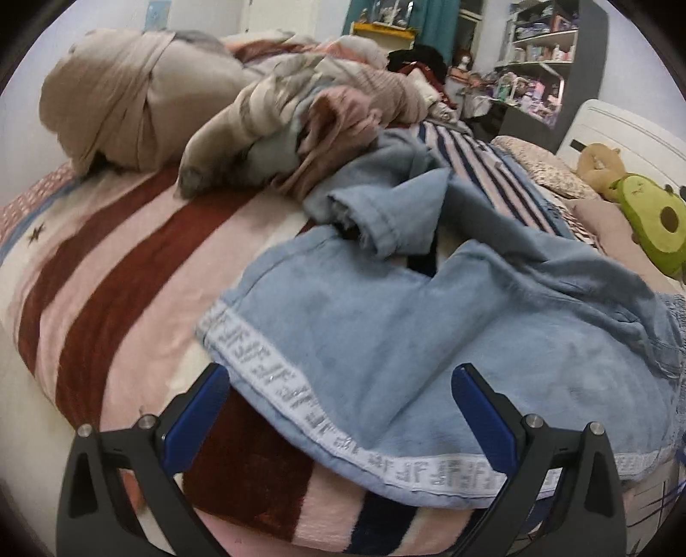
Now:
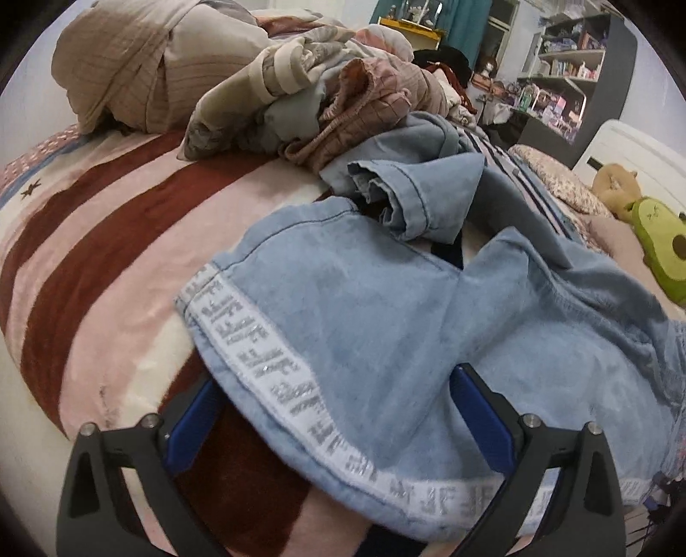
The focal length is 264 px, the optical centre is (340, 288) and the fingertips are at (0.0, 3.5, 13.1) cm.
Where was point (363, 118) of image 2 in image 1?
[337, 147]
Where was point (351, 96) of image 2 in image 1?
[323, 129]
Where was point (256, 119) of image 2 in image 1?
[240, 157]
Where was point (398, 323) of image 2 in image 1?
[375, 333]
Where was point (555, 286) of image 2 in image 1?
[523, 283]
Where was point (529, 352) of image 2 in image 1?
[500, 346]
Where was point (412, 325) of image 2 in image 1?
[387, 334]
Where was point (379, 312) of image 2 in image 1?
[359, 325]
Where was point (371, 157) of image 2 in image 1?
[346, 184]
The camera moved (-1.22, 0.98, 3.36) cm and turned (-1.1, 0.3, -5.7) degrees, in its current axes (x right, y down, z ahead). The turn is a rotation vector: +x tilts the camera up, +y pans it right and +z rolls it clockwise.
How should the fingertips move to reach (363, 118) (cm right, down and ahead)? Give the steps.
Match in image 1: (337, 147)
Lens distortion: too large to triangulate
Depth by eye ≈ 20.8 cm
Right of the camera ≈ 2.1 cm
Down from the camera ≈ -15.8 cm
Offset = (right, down, depth) - fingertips = (2.1, -15.8, 20.8) - (0.0, 3.5, 13.1) = (2.1, -19.3, 7.7) cm
Between the fingers? no
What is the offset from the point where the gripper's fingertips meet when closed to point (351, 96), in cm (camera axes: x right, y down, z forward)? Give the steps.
Match in image 1: (323, 129)
Lens distortion: too large to triangulate
Depth by eye ≈ 19.0 cm
Right of the camera ≈ 1.0 cm
Down from the camera ≈ -17.2 cm
Offset = (right, down, depth) - fingertips = (1.0, -17.2, 19.0) - (0.0, 3.5, 13.1) = (1.0, -20.7, 5.9) cm
Between the fingers? no
